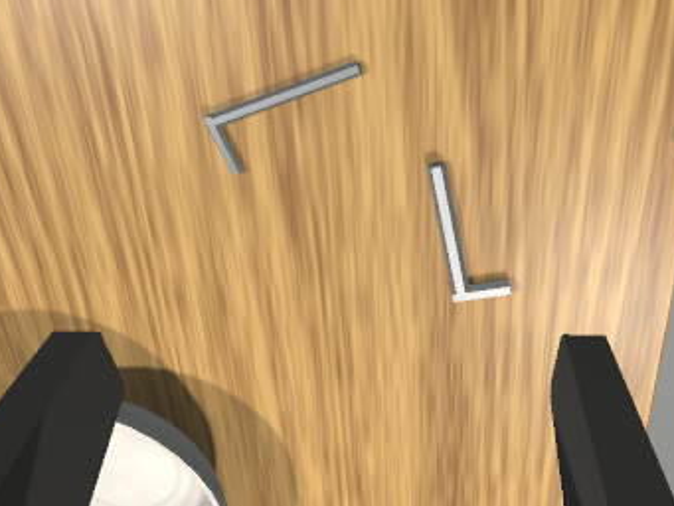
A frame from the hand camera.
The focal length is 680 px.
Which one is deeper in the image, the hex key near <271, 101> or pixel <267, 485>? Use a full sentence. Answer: Between pixel <267, 485> and the hex key near <271, 101>, the greater distance from the camera belongs to pixel <267, 485>.
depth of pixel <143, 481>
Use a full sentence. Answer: Seen from the camera, pixel <143, 481> lies at a depth of 41.8 cm.
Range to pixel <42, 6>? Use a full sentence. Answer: Judging by eye, pixel <42, 6> is 30.3 cm from the camera.
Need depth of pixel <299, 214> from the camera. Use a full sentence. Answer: From the viewpoint of this photo, pixel <299, 214> is 32.5 cm away.
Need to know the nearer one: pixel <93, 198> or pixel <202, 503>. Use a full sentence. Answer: From the camera's viewpoint, the closer of pixel <93, 198> and pixel <202, 503> is pixel <93, 198>.
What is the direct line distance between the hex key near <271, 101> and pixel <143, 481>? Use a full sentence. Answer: A straight line from the hex key near <271, 101> to pixel <143, 481> would be 25.0 cm long.
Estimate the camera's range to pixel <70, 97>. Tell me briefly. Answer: The camera depth at pixel <70, 97> is 31.9 cm.
